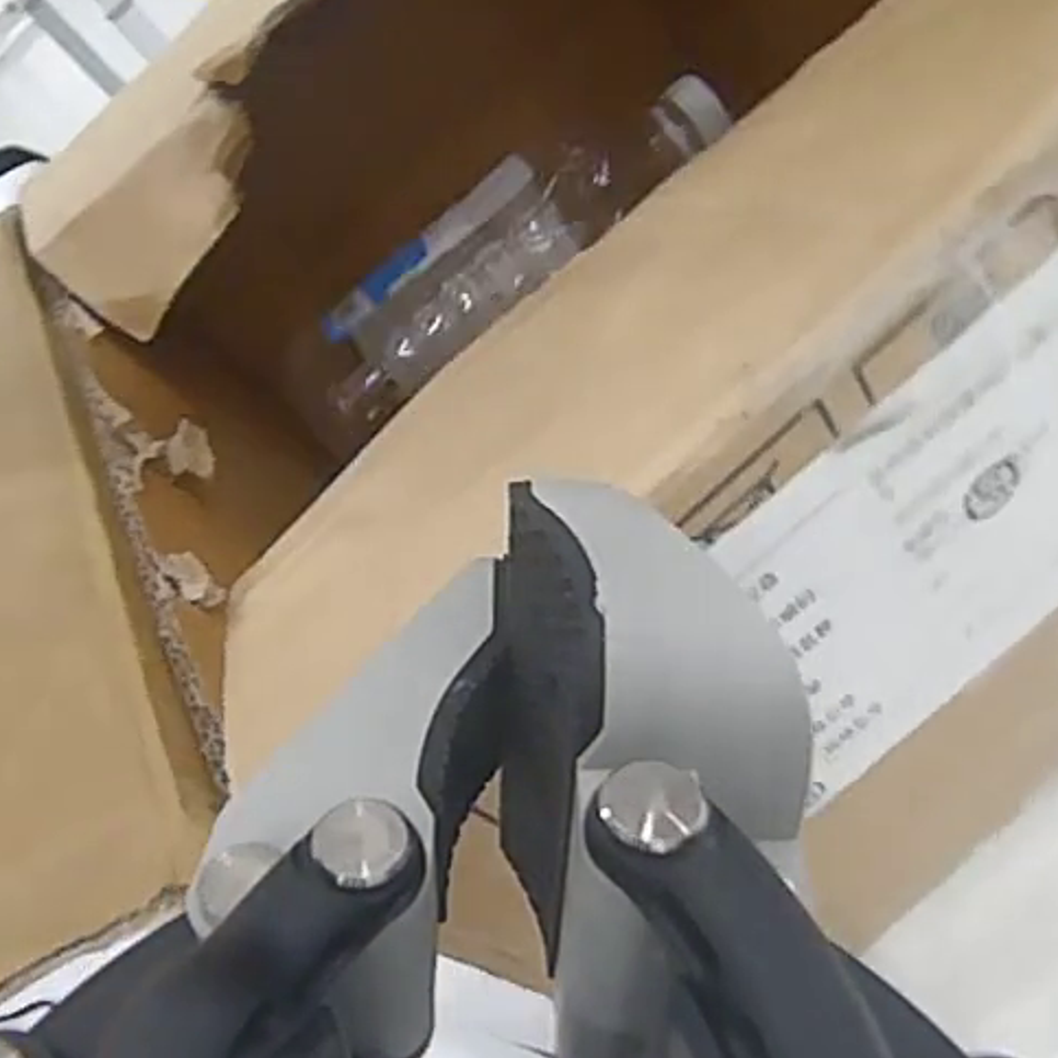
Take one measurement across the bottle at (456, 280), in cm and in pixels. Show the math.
True size ≈ 18.0 cm
Opposite edges: (307, 408), (696, 75)
Size in the image = √((696 - 307)² + (408 - 75)²) = 512 px
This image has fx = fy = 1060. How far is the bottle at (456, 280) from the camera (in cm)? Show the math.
Distance from the camera = focal length × true size / size in the image = 1060 × 18.0 / 512 = 37.3 cm
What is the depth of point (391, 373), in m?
0.363
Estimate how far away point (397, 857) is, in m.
0.084
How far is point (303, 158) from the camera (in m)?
0.339
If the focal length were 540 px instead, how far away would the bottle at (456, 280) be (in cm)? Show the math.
Distance from the camera = focal length × true size / size in the image = 540 × 18.0 / 512 = 19.0 cm
